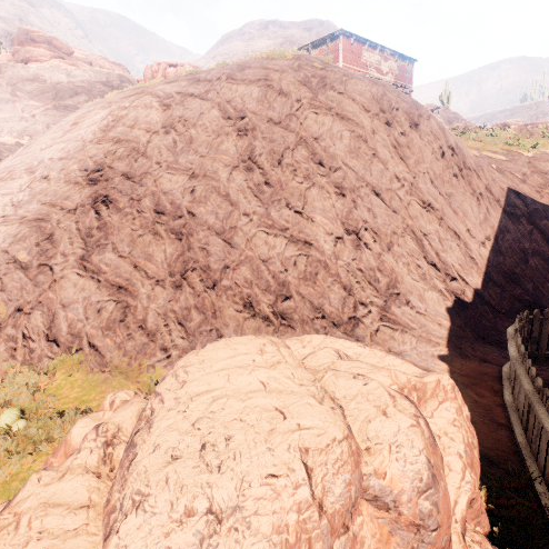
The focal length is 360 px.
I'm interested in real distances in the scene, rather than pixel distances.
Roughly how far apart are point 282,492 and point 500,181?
12.7 meters

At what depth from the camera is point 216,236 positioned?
849 cm

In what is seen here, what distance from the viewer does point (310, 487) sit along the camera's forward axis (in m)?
1.76

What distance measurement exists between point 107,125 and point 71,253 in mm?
5965

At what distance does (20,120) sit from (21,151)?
108 feet

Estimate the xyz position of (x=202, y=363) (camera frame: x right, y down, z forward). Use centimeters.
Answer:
(-53, 66, 264)

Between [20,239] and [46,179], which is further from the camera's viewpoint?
[46,179]

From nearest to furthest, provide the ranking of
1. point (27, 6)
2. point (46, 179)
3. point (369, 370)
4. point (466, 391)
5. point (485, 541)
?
point (485, 541), point (369, 370), point (466, 391), point (46, 179), point (27, 6)

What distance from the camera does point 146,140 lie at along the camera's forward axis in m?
10.6

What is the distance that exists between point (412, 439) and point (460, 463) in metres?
0.98

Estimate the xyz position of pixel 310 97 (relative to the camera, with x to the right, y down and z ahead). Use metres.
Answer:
(1.09, -5.41, 10.66)

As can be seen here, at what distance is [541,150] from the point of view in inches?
549

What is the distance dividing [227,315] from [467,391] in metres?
4.49

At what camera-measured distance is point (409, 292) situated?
27.2 ft

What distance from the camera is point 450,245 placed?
9.37 meters

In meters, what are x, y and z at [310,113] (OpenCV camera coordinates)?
(1.06, -4.78, 10.41)

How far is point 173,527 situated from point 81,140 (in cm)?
1286

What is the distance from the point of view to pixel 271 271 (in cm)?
805

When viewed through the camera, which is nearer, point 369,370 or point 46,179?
point 369,370

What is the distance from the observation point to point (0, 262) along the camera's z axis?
24.8ft

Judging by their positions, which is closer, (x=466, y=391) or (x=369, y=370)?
(x=369, y=370)

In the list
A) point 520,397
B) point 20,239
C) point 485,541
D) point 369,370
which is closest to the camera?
point 485,541

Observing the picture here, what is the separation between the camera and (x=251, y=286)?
781 cm
